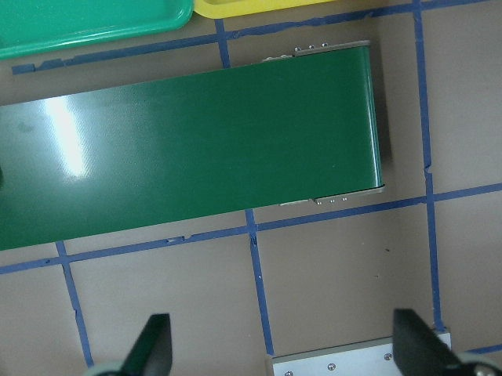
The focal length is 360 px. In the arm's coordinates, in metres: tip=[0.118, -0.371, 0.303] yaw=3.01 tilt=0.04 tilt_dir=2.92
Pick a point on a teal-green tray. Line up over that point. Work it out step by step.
Teal-green tray: pixel (35, 27)
Spot straight below the gripper: (252, 205)
Offset right in the picture ≈ -0.245 m
Offset up in the picture ≈ 0.218 m
Picture right, in the arm's axes = (cos(yaw), sin(yaw)) = (cos(3.01), sin(3.01)) = (-0.991, 0.131)
Picture up, in the arm's axes = (-sin(yaw), cos(yaw)) = (-0.131, -0.991)
Move = offset right × picture right + offset up × picture up = -0.245 × (-0.991, 0.131) + 0.218 × (-0.131, -0.991) = (0.214, -0.248) m
Goal = tip + move = (0.118, -0.371) + (0.214, -0.248) = (0.332, -0.619) m
Distance to move = √(0.214² + (-0.248)²) = 0.328 m
Lined up already (within 0.02 m)? 0.328 ≥ 0.02, so no
